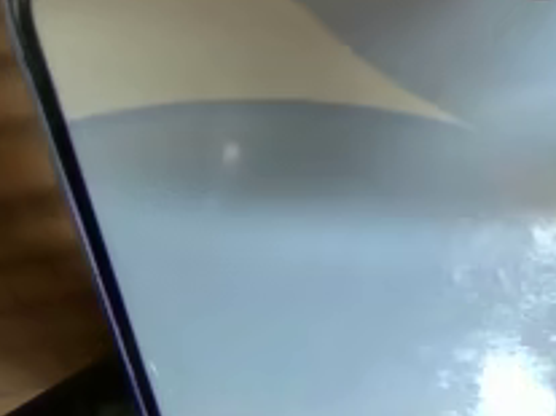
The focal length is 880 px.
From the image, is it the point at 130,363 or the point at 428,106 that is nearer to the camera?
the point at 428,106

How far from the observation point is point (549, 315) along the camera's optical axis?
0.077 metres

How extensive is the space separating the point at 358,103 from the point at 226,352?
32 mm

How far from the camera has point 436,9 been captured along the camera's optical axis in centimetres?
6.0

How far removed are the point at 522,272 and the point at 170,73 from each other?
0.033 m

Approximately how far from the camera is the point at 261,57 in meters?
0.066

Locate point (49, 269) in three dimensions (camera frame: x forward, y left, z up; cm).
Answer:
(9.4, 2.2, -0.6)

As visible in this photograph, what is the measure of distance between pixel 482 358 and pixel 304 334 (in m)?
0.017

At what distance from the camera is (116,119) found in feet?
0.237

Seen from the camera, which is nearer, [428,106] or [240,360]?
[428,106]

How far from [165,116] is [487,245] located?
0.028 metres

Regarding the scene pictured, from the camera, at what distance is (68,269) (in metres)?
0.094

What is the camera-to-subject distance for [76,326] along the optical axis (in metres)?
0.100

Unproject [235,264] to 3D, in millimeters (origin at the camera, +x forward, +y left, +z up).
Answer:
(80, 3, -5)

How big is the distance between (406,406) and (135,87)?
0.134ft

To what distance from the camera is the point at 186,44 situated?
6.7cm

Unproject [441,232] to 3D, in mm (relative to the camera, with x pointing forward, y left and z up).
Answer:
(73, -14, -2)

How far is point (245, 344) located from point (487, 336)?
23mm

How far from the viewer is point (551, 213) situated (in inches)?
2.73

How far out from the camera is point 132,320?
0.285 ft
